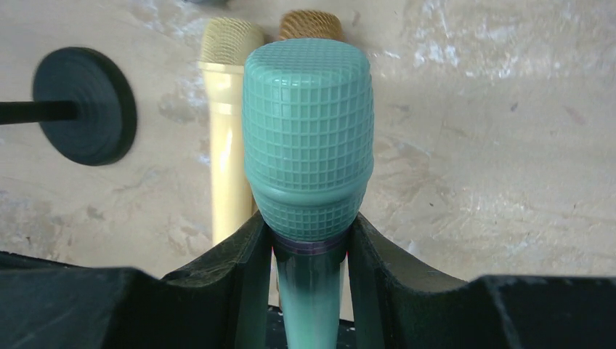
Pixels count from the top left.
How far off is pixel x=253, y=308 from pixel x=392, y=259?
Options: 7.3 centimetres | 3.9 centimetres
3.9 centimetres
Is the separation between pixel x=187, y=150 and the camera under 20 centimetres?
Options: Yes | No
No
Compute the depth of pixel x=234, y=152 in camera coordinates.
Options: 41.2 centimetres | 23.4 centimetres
23.4 centimetres
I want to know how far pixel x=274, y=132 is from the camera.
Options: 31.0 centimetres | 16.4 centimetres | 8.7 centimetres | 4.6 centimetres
8.7 centimetres
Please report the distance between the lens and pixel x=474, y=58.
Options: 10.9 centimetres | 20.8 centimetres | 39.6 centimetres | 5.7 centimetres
20.8 centimetres
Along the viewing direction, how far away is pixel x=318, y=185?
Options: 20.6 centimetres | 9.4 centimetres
9.4 centimetres
